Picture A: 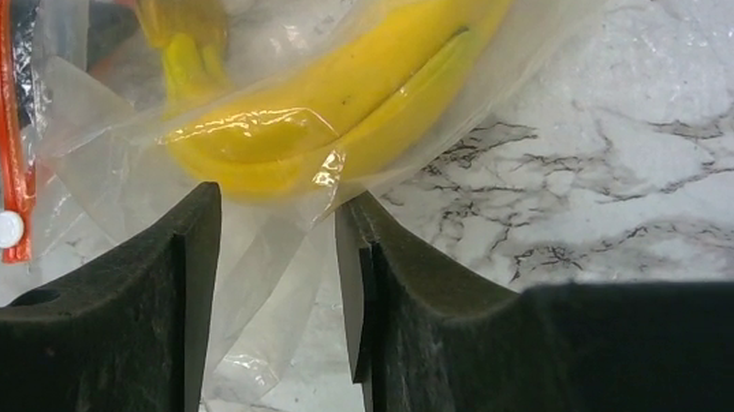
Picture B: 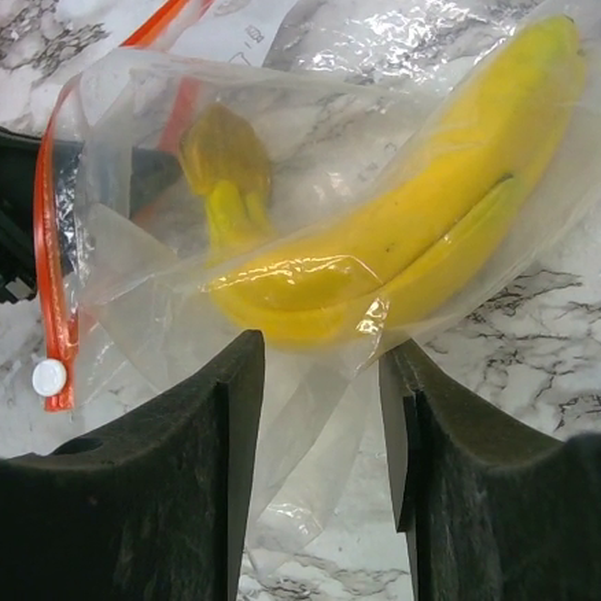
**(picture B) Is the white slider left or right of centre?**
Left.

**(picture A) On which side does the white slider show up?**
Left.

